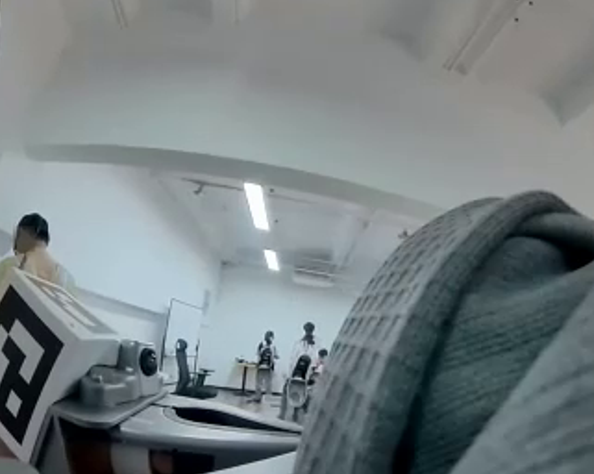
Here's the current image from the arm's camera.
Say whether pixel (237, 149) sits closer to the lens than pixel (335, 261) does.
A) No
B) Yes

B

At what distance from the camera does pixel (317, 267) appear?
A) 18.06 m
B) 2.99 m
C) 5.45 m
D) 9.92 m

C

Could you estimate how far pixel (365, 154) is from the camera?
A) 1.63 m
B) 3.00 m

A

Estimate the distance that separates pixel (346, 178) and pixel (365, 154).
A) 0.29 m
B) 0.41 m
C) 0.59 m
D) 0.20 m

D

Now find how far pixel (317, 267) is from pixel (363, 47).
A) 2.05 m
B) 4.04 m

B

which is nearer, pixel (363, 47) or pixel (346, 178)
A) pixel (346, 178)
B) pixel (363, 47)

A

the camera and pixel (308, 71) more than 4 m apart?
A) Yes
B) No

B

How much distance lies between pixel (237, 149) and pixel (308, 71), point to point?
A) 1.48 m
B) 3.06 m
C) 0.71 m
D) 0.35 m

C

